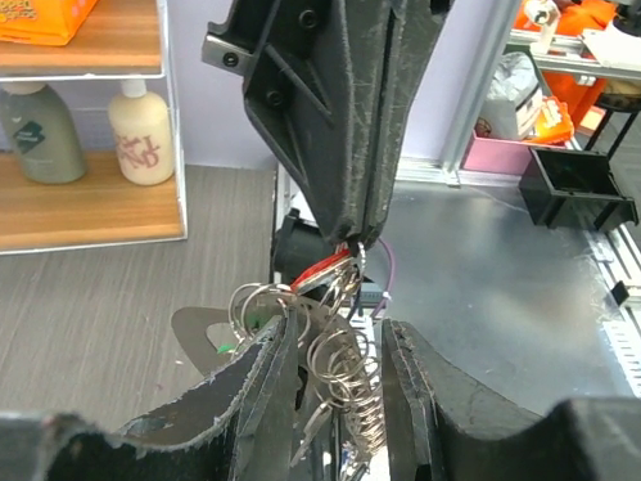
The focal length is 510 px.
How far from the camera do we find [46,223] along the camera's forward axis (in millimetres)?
697

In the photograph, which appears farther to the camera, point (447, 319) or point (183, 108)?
point (183, 108)

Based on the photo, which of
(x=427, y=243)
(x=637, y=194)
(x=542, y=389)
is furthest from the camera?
(x=637, y=194)

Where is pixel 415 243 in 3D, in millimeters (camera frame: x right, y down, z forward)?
(144, 5, 756)

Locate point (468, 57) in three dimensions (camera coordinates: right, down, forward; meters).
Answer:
(0.220, -0.272, 0.748)

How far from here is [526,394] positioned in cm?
59.6

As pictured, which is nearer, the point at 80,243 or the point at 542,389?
the point at 542,389

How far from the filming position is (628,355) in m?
0.648

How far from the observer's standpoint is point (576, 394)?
1.974 ft

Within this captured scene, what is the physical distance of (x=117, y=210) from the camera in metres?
0.724

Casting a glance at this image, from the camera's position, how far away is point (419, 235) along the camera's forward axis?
2.518ft

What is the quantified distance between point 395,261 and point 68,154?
48.0 centimetres

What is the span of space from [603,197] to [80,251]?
2.486 feet

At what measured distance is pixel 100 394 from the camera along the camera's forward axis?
1.817 feet

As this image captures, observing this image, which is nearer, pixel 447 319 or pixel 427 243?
pixel 447 319

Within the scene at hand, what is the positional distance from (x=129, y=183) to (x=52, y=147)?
10.8 cm

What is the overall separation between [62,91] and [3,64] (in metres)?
0.230

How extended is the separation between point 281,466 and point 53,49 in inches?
22.09

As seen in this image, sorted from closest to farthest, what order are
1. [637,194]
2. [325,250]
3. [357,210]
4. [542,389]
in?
[357,210] < [325,250] < [542,389] < [637,194]

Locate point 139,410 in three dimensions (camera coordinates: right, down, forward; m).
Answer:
(-0.194, 0.184, 0.545)

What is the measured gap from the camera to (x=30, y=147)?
2.278 feet

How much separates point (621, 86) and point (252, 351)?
59.48 inches

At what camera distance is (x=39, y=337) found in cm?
59.3
